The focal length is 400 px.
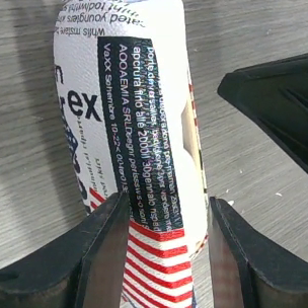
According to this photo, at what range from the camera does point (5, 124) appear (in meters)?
0.181

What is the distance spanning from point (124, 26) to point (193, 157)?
5.5 centimetres

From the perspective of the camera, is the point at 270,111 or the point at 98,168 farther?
the point at 270,111

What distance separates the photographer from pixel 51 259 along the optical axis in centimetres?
8.4

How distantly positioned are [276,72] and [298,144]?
3.7 centimetres

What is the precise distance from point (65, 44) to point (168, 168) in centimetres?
6.1

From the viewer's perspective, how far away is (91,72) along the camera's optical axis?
14.0cm

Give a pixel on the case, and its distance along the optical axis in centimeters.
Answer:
[142, 116], 13.7 centimeters

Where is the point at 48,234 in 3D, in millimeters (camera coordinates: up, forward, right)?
(-42, 207, -54)

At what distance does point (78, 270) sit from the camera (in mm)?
78

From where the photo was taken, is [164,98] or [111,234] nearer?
[111,234]

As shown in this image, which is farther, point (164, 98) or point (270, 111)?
point (270, 111)

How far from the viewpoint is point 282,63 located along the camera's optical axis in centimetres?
19.0

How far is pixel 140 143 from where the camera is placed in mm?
141

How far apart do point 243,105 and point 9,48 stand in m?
0.115

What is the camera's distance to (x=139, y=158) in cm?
14.3

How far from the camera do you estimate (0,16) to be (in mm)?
170

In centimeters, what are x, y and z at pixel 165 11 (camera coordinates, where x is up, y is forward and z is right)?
(4.9, 13.5, 0.4)
